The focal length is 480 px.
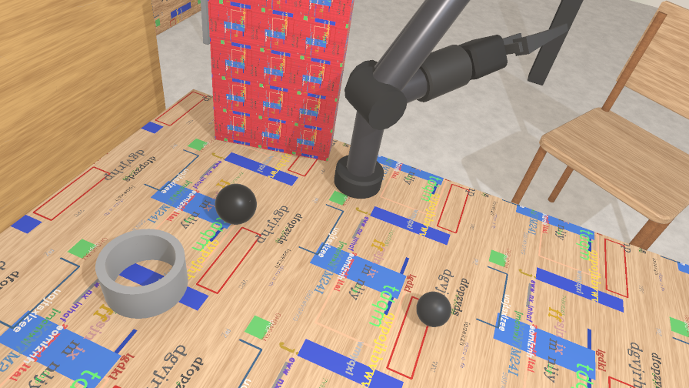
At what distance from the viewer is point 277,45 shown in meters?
0.680

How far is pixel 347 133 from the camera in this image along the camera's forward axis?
2.209m

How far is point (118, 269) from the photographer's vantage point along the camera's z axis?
0.587 metres

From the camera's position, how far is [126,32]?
2.653 ft

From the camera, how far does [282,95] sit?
735 millimetres

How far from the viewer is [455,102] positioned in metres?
2.550

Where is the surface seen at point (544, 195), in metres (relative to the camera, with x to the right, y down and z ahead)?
(0.860, 0.008, 2.077)

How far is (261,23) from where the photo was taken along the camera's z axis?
66.2 centimetres

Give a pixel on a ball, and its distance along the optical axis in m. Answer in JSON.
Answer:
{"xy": [434, 309], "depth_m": 0.575}

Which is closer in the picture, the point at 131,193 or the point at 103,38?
the point at 131,193

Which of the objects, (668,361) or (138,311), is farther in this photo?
(668,361)

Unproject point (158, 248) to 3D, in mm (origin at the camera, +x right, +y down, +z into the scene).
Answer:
(-231, 67, 600)

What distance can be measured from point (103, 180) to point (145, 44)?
0.964ft

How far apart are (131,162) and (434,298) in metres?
0.498

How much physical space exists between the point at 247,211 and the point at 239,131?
19.3cm

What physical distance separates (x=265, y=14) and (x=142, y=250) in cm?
34.9

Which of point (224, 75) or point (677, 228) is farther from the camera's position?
point (677, 228)

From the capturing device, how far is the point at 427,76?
636 mm
